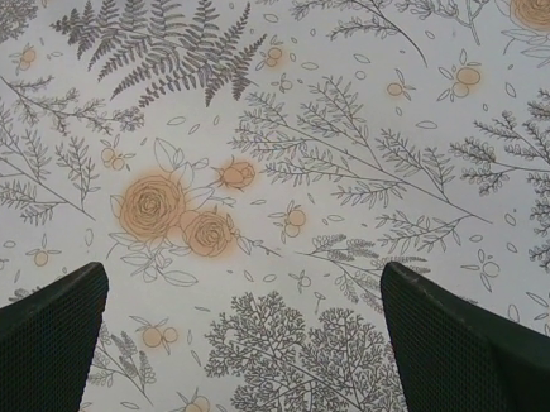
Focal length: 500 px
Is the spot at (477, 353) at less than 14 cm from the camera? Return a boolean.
true

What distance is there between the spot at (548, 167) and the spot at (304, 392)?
approx. 17.8 cm

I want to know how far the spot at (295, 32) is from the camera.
approx. 32.0 cm

